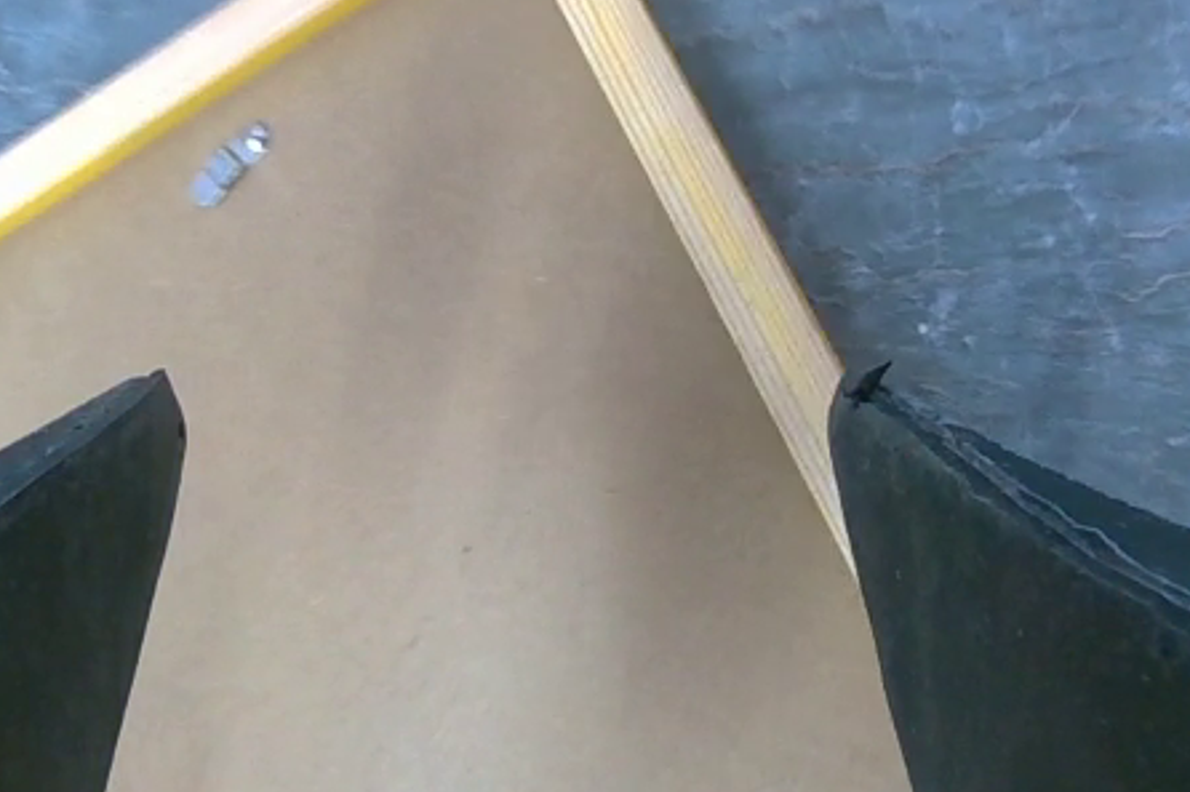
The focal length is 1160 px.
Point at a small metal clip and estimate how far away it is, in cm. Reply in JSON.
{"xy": [241, 153], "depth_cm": 27.8}
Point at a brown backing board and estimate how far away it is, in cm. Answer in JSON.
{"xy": [508, 692], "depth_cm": 24.0}
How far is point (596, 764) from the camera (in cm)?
23.2
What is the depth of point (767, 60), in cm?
24.2
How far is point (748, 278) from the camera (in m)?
0.23
